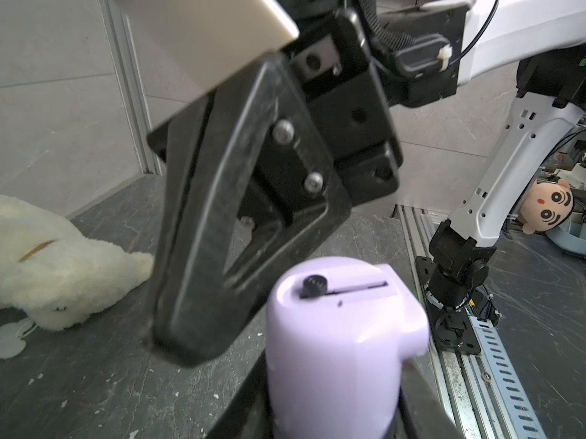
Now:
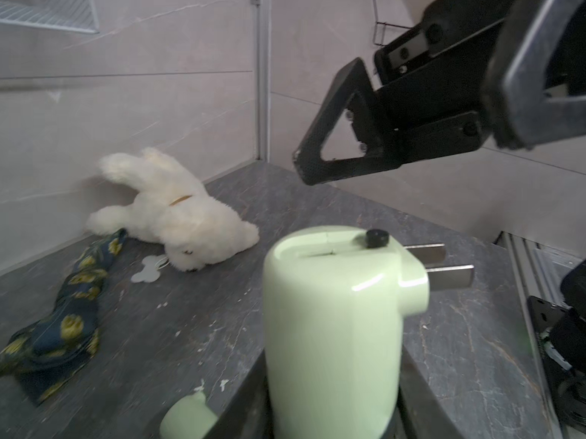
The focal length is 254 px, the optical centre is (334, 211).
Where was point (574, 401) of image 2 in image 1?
[445, 331]
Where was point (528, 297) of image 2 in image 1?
[416, 258]
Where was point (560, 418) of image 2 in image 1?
[437, 347]
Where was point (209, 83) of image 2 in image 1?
[53, 95]
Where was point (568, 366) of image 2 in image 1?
[441, 306]
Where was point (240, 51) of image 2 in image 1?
[93, 51]
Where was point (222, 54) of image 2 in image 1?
[65, 57]
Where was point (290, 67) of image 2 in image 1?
[164, 67]
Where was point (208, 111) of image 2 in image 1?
[61, 128]
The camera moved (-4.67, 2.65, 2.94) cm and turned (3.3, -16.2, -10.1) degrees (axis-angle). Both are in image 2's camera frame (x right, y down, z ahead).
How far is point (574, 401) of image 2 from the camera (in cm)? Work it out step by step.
Match in image 1: (445, 331)
Lens distortion: small, but non-square pixels can throw off triangulation
Depth ≈ 32.2 cm
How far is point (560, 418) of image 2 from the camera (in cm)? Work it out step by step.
Match in image 1: (437, 347)
Lens distortion: small, but non-square pixels can throw off triangulation
Depth ≈ 31.3 cm
